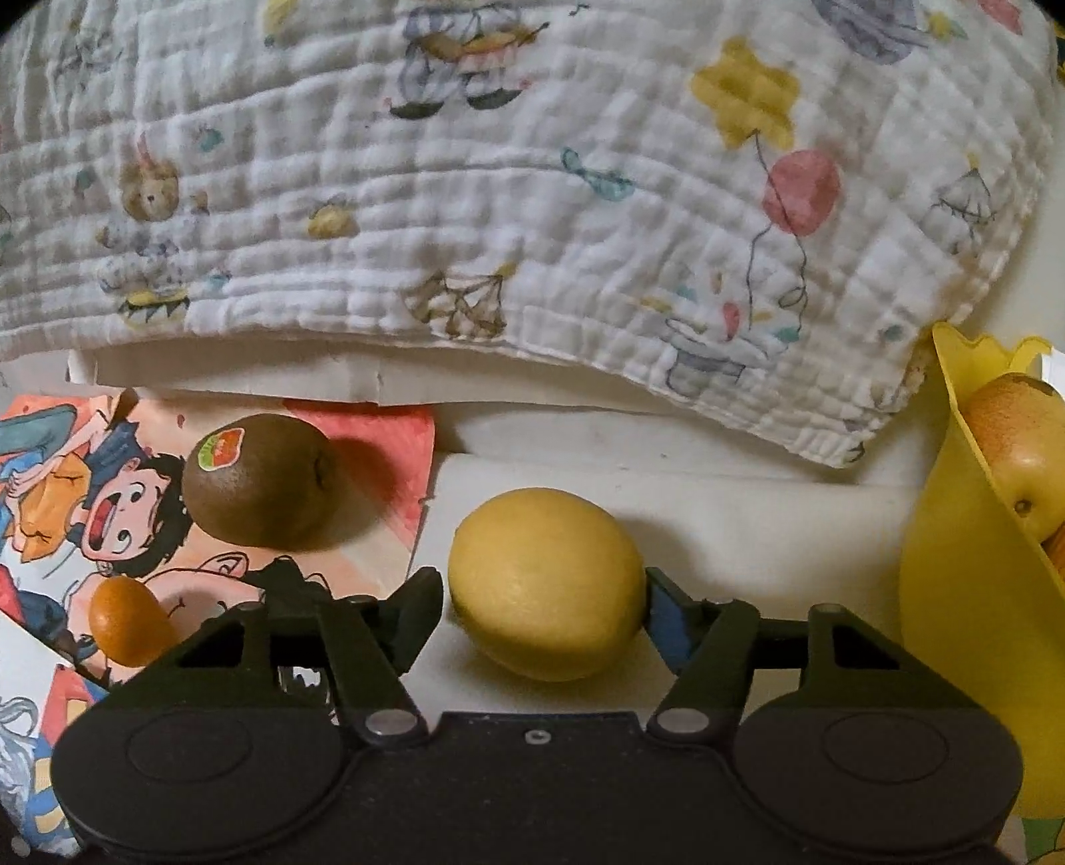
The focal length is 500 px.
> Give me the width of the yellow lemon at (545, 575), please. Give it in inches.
2.2in
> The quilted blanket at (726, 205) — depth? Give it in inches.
4.5in
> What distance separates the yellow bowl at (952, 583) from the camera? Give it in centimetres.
10.7cm
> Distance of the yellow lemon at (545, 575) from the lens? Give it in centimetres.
12.7cm
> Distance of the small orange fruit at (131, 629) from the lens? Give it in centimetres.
12.4cm
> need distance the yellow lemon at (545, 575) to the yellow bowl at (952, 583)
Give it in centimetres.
12.4cm
